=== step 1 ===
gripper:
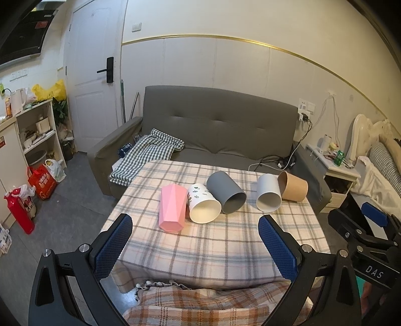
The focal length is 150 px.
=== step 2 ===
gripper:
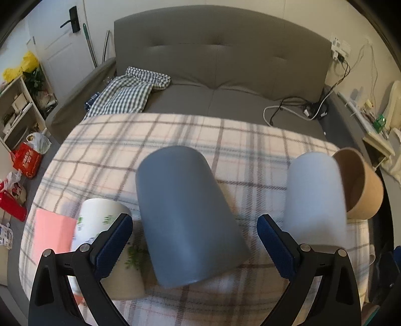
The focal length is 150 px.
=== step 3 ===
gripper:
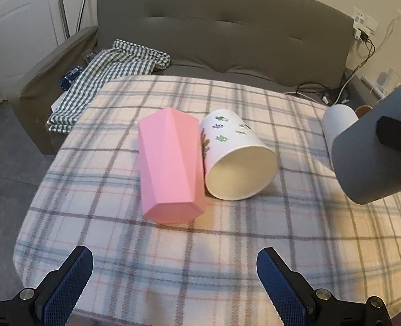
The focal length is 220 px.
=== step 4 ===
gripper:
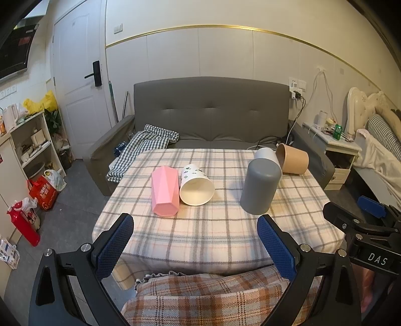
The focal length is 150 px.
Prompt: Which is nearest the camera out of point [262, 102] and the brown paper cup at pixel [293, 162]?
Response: brown paper cup at pixel [293, 162]

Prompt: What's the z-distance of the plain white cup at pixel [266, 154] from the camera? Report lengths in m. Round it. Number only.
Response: 0.37

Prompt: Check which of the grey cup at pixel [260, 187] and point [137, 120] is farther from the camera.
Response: point [137, 120]

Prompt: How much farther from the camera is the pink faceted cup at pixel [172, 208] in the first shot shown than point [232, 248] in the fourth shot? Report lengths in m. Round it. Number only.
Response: 0.07

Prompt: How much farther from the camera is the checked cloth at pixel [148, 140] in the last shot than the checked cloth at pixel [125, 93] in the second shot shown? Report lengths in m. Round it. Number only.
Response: 0.38

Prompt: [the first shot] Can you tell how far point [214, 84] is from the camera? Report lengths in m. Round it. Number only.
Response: 1.00

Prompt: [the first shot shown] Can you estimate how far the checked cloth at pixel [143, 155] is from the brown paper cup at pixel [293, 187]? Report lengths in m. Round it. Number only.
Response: 0.80

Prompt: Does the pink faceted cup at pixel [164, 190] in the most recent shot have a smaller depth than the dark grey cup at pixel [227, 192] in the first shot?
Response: yes

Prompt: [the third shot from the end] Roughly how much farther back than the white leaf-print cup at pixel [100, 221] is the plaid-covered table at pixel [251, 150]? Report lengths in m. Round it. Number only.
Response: 0.11

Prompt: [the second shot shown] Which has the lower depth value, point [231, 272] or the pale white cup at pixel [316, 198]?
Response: pale white cup at pixel [316, 198]

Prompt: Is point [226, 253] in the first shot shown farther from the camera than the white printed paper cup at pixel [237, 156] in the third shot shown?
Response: yes

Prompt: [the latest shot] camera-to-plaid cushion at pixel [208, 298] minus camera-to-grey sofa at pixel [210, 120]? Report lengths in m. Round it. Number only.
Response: -0.90

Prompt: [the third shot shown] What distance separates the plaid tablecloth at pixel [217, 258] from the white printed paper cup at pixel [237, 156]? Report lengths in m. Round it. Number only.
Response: 0.09

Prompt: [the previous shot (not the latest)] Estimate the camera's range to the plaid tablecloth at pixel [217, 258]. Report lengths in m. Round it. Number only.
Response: 0.18

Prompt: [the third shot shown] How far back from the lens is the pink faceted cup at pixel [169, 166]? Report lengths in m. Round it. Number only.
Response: 0.17

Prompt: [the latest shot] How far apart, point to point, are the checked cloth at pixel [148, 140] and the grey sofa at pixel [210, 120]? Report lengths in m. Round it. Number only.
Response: 0.44

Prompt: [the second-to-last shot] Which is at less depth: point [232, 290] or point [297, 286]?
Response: point [297, 286]

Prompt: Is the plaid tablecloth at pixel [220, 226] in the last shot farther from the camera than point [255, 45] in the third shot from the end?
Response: no

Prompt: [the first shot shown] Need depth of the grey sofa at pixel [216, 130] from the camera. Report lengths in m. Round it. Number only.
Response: 1.04

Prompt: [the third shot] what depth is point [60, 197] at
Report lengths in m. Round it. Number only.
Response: 0.20

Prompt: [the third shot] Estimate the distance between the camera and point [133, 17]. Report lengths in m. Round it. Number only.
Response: 0.77

